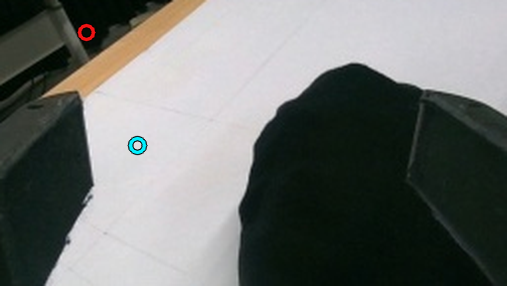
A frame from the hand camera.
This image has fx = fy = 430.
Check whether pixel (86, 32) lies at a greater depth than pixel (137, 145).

yes

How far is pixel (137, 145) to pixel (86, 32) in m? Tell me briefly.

About 1.792 meters, straight-line.

